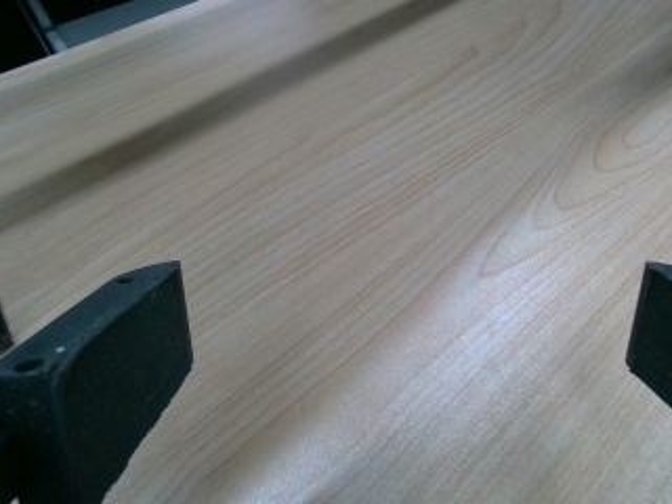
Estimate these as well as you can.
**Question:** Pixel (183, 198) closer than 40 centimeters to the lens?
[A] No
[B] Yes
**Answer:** [B] Yes

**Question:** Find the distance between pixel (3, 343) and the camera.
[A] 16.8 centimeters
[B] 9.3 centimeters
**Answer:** [A] 16.8 centimeters

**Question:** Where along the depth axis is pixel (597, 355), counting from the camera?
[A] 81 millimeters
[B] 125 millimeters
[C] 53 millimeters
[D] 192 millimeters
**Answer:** [B] 125 millimeters

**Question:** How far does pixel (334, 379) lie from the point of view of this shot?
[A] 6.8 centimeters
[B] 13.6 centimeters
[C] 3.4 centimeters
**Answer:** [B] 13.6 centimeters

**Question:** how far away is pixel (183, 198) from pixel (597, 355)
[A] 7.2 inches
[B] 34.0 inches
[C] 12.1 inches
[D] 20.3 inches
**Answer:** [A] 7.2 inches

